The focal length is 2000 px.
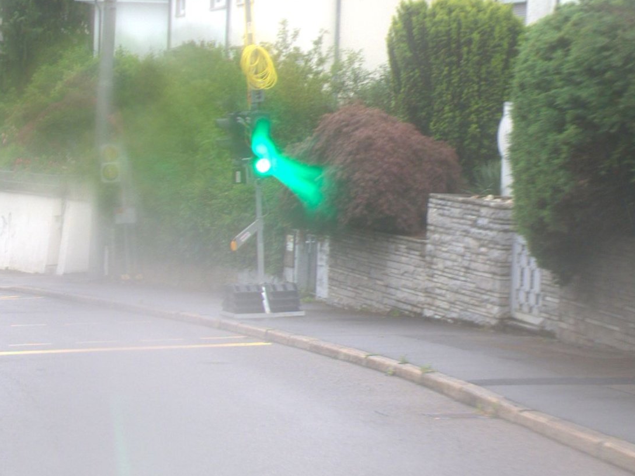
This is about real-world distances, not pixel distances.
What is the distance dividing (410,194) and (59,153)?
97.7ft

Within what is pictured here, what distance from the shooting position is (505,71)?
29.7 m

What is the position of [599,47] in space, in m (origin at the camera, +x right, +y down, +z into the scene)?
(2.73, -1.83, 19.42)

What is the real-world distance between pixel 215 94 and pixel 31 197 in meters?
13.8

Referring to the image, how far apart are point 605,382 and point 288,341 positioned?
25.6 ft

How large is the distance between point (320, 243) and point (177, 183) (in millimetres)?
7178

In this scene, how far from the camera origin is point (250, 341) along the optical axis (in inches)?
986

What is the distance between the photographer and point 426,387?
18.4 m

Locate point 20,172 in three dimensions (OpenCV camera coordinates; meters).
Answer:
(-8.41, -1.87, 56.63)

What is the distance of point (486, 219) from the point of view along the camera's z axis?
25635mm

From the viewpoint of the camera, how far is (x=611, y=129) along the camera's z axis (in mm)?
19874

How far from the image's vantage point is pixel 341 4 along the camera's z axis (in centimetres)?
4829

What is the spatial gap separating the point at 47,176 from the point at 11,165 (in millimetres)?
7547

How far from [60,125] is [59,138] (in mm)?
379

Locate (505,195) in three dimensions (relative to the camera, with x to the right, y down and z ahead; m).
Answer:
(2.70, -0.60, 28.73)

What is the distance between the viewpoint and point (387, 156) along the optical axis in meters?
28.6

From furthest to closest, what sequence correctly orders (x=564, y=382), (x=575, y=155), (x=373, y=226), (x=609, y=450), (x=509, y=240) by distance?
(x=373, y=226)
(x=509, y=240)
(x=575, y=155)
(x=564, y=382)
(x=609, y=450)

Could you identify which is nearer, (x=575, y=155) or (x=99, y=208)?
(x=575, y=155)

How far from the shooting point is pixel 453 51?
29.7 meters

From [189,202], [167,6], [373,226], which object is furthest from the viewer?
[167,6]

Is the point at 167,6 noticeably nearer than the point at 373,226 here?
No

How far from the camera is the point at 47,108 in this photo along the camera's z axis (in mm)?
68250

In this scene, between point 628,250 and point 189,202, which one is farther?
point 189,202
